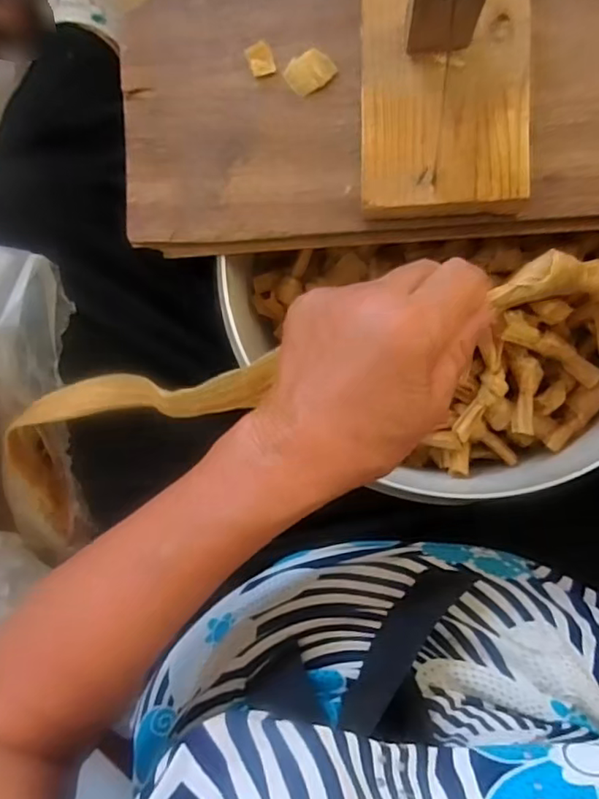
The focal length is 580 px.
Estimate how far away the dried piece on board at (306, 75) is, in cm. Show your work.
Opposite edges: (289, 88), (329, 57)
Actual size ~ 2.9 cm
Size in pixels = sqrt((329 - 289)**2 + (88 - 57)**2) = 51 px
Distance = focal length * actual size / size in pixels = 580 * 2.9 / 51 = 33.0 cm
